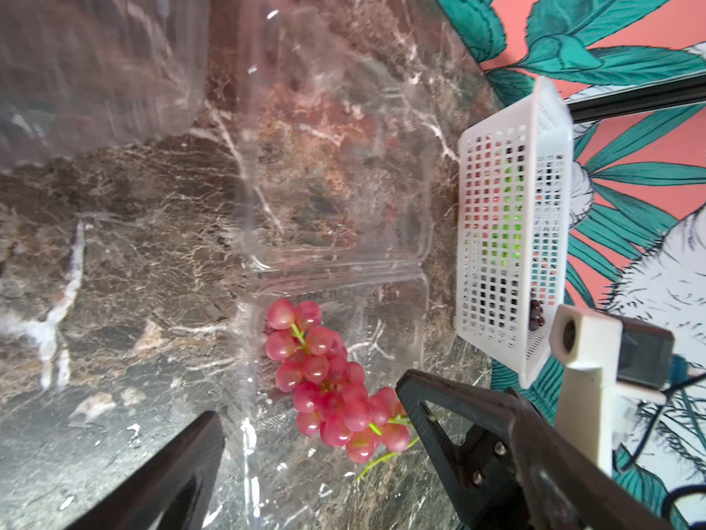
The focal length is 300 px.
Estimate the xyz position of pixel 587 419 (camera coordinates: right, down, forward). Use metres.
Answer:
(0.122, 0.075, 0.152)

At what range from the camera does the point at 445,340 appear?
0.425 m

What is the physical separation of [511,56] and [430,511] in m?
0.668

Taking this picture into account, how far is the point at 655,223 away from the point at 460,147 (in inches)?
15.51

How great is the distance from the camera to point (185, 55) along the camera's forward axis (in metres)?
0.163

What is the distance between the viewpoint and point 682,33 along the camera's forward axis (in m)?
0.386

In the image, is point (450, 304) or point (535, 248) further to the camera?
point (535, 248)

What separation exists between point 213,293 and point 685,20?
0.641 m

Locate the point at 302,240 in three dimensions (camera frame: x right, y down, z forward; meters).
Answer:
(-0.038, -0.018, 0.230)

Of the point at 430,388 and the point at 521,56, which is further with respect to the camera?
the point at 521,56

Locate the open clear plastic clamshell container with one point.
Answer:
(399,320)

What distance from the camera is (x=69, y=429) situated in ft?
0.474

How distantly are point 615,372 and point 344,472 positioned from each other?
24.1 centimetres

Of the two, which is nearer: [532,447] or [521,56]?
[532,447]

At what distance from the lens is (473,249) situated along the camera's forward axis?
0.393m

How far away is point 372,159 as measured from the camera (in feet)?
0.920

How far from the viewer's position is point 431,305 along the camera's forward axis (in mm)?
388

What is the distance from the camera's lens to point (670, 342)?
0.138 meters
